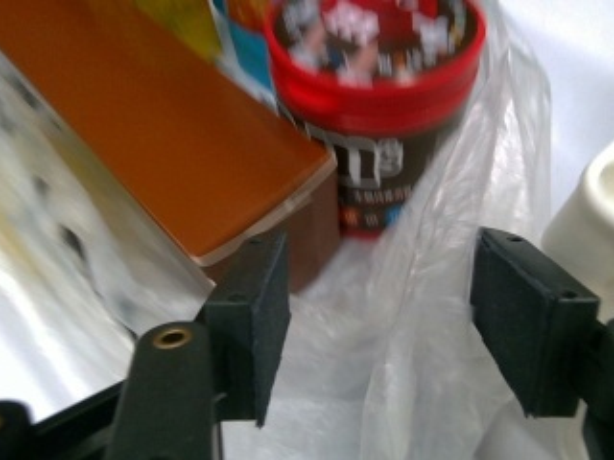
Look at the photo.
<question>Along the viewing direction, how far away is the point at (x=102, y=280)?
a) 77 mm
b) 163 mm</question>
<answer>b</answer>
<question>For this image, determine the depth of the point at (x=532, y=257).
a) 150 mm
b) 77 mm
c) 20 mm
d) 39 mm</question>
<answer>b</answer>
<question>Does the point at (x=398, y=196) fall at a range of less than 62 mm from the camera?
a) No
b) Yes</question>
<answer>a</answer>
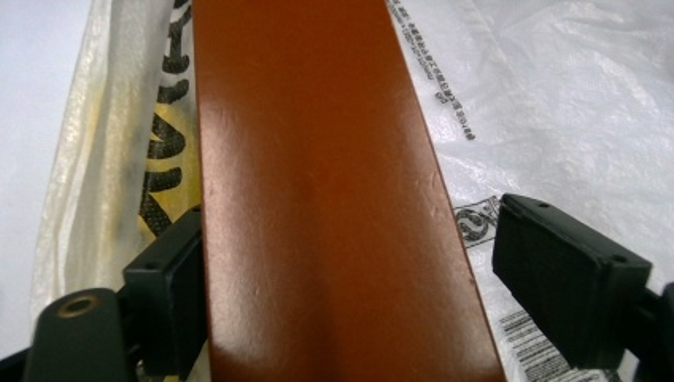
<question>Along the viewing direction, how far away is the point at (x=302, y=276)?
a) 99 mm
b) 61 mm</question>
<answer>b</answer>
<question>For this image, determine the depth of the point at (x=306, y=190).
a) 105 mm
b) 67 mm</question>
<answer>b</answer>
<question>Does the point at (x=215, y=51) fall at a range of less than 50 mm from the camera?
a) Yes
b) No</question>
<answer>b</answer>
